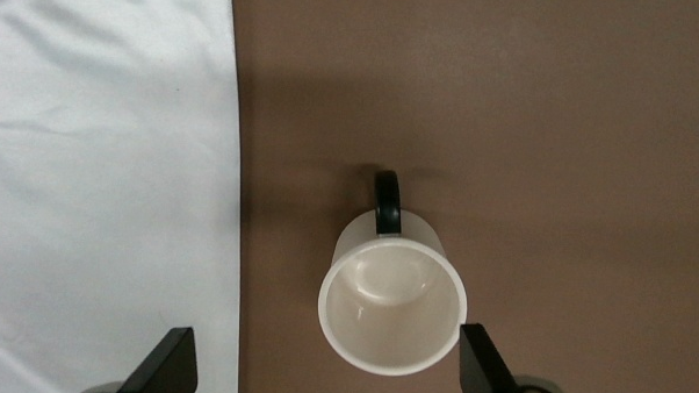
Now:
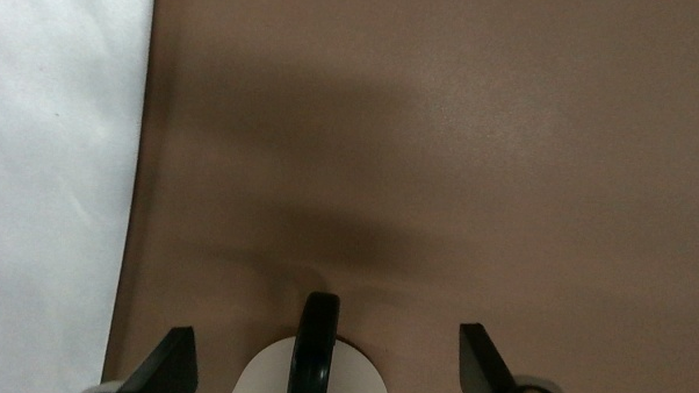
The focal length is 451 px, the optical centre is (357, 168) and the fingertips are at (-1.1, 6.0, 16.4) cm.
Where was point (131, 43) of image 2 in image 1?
[224, 28]
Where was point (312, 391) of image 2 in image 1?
[392, 219]
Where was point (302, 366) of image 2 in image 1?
[383, 207]
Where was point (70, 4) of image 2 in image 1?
[176, 10]
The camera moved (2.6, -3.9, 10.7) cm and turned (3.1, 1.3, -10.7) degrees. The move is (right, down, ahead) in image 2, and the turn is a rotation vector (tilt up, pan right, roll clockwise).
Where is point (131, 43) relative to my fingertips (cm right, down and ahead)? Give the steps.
Match in image 1: (224, 28)
Lens distortion: small
Corrected for the turn = (224, 28) rotated by (-3.1, -1.3, 10.7) degrees = (241, 31)
Parallax in x = 241 - 131 = 110 px
Pixels from centre = 241 - 357 = -116 px
Depth = (focal length × move right - pixels from centre × move ahead) / parallax = (451 × 2.6 - (-116) × 10.7) / 110 = (1172.6 - (-1241.2)) / 110 = 2413.8 / 110 = 21.9 cm
Right of the camera = (x - centre x) × depth / focal length = (131 - 357) × 21.9 / 451 = -11.0 cm
Down from the camera = (y - centre y) × depth / focal length = (43 - 168) × 21.9 / 451 = -6.1 cm
Offset = (right, down, depth) - fingertips = (-11.0, -6.1, 21.9) - (-1.1, 6.0, 16.4) = (-9.9, -12.1, 5.5) cm
If I closed now, would that point be between the fingertips? no
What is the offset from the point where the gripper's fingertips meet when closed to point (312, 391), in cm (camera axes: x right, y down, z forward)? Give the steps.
Match in image 1: (392, 219)
Lens distortion: small
Corrected for the turn = (392, 219) rotated by (-3.1, -1.3, 10.7) degrees = (370, 248)
Parallax in y = 248 - 391 = -143 px
Pixels from centre = 248 - 168 = 80 px
Depth = (focal length × move down - pixels from centre × move ahead) / parallax = (451 × (-3.9) - 80 × 10.7) / (-143) = (-1758.9 - 856) / (-143) = -2614.9 / (-143) = 18.3 cm
Right of the camera = (x - centre x) × depth / focal length = (312 - 357) × 18.3 / 451 = -1.8 cm
Down from the camera = (y - centre y) × depth / focal length = (391 - 168) × 18.3 / 451 = 9.0 cm
Offset = (right, down, depth) - fingertips = (-1.8, 9.0, 18.3) - (-1.1, 6.0, 16.4) = (-0.7, 3.0, 1.9) cm
If I closed now, would that point be between the fingertips? no
